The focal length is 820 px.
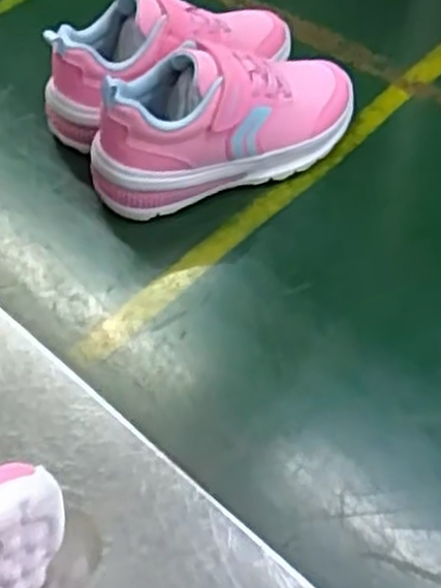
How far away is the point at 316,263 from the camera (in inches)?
21.50

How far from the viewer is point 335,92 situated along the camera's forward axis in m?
0.597

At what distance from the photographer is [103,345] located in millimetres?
511

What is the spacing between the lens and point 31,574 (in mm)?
376

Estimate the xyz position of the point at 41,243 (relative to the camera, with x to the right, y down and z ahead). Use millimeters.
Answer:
(-124, -35, 559)

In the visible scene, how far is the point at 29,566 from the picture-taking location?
372mm

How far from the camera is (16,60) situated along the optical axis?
2.252 feet

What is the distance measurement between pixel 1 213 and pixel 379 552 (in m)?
0.336

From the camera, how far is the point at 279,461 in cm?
46.5

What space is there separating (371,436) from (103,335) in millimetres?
170

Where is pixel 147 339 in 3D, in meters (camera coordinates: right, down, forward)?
(-0.046, 0.027, 0.512)

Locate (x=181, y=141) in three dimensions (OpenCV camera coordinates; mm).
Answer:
(-26, -102, 536)

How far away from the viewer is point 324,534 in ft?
1.449

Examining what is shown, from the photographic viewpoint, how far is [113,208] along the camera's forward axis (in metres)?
0.568

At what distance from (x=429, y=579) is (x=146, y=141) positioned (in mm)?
301

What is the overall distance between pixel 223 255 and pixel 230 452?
0.461ft

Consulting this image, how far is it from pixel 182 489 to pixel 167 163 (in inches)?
8.70

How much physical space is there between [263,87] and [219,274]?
0.436ft
